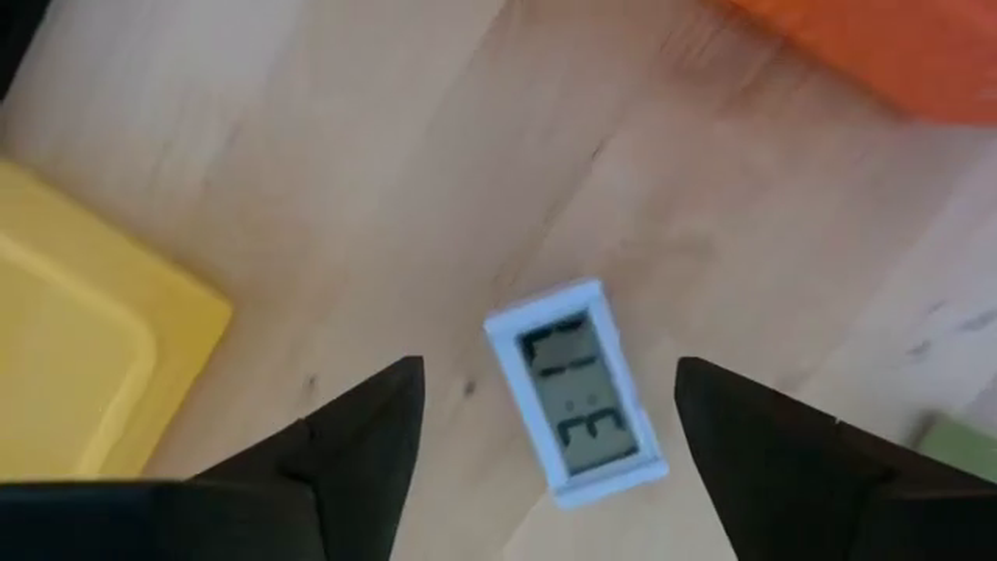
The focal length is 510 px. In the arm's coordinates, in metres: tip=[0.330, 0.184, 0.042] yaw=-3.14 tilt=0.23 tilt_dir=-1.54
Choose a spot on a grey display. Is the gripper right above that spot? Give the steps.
Grey display: at (575, 391)
Going straight down, the gripper lands at: (539, 338)
Error right in the picture ≈ 0.011 m
Error up in the picture ≈ -0.016 m
Picture right, in the arm's axes = (cos(yaw), sin(yaw)) = (cos(-3.14), sin(-3.14)) = (-1.000, -0.002)
Picture up, in the arm's axes = (-sin(yaw), cos(yaw)) = (0.002, -1.000)
Move = error right * picture right + error up * picture up = 0.011 * (-1.000, -0.002) + (-0.016) * (0.002, -1.000) = (-0.011, 0.016) m
Target = tip + move = (0.330, 0.184) + (-0.011, 0.016) = (0.319, 0.200) m
Length of the move = sqrt((-0.011)^2 + 0.016^2) = 0.019 m
Lined up (within 0.02 m)? 0.019 < 0.02, so yes
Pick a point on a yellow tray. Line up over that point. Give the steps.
Yellow tray: at (78, 359)
Going straight down, the gripper lands at: (539, 338)
Error right in the picture ≈ -0.149 m
Error up in the picture ≈ -0.010 m
Picture right, in the arm's axes = (cos(yaw), sin(yaw)) = (cos(-3.14), sin(-3.14)) = (-1.000, -0.002)
Picture up, in the arm's axes = (-sin(yaw), cos(yaw)) = (0.002, -1.000)
Move = error right * picture right + error up * picture up = -0.149 * (-1.000, -0.002) + (-0.010) * (0.002, -1.000) = (0.149, 0.010) m
Target = tip + move = (0.330, 0.184) + (0.149, 0.010) = (0.479, 0.194) m
Length of the move = sqrt(0.149^2 + 0.010^2) = 0.149 m
Lined up to begin with (within 0.02 m)? 0.149 >= 0.02, so no
